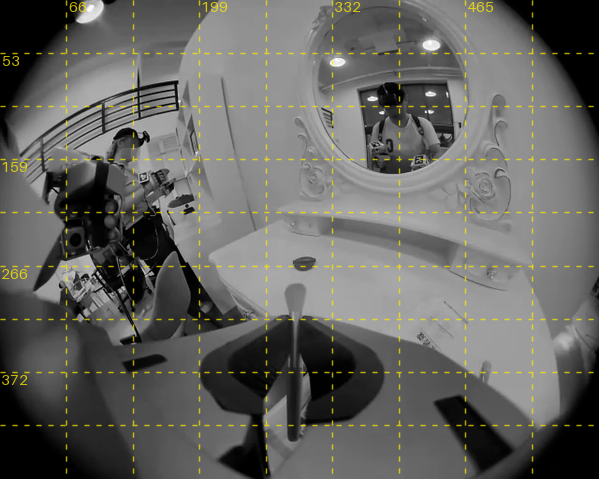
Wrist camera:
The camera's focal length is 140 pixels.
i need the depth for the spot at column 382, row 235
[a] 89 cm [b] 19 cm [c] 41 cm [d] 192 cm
[c] 41 cm
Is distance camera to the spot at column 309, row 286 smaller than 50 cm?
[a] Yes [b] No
[a] Yes
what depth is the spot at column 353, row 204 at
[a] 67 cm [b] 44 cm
[b] 44 cm
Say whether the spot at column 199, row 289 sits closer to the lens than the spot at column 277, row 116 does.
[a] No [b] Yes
[a] No
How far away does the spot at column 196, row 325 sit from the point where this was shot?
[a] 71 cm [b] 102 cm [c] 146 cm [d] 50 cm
[b] 102 cm
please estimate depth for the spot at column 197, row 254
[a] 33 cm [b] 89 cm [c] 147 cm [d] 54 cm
[b] 89 cm
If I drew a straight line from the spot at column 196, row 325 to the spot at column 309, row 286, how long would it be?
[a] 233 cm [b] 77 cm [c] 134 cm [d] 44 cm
[c] 134 cm
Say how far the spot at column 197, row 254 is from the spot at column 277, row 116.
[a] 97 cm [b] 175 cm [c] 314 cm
[a] 97 cm
